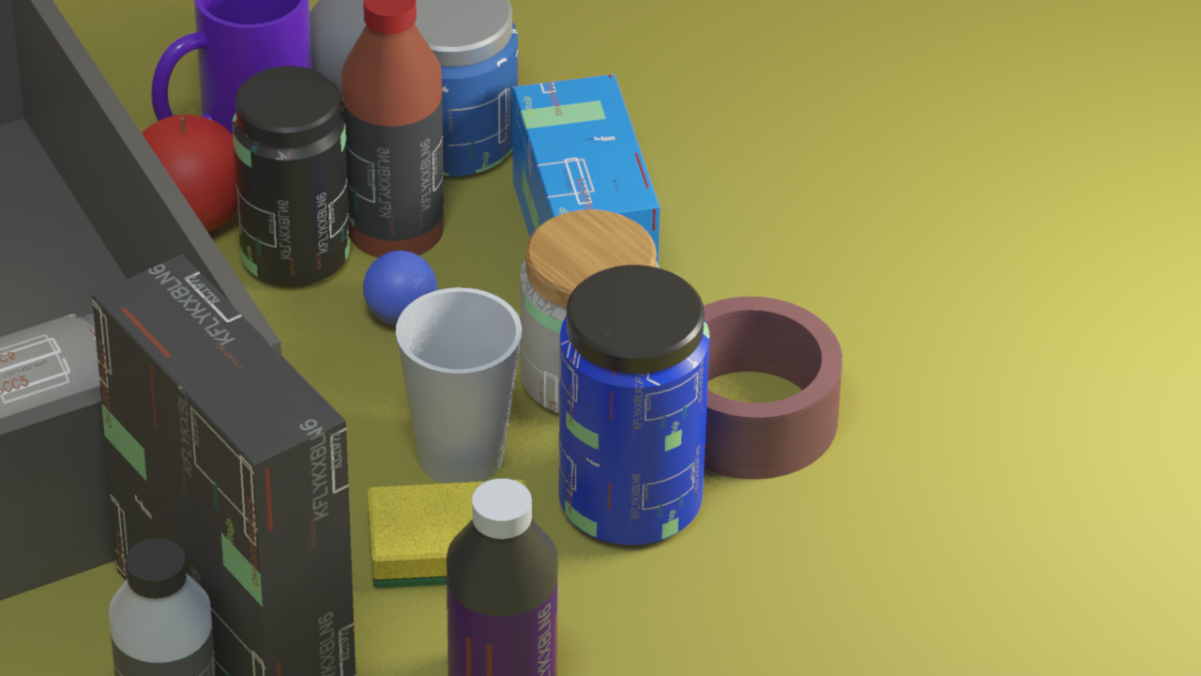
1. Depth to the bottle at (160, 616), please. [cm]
209 centimeters
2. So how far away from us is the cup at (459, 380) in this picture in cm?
223 centimeters
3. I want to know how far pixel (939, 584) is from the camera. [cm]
225 centimeters
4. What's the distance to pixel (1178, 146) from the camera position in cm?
252 centimeters
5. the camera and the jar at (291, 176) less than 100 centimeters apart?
No
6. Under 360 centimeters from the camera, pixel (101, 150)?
Yes
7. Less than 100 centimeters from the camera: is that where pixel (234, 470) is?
No
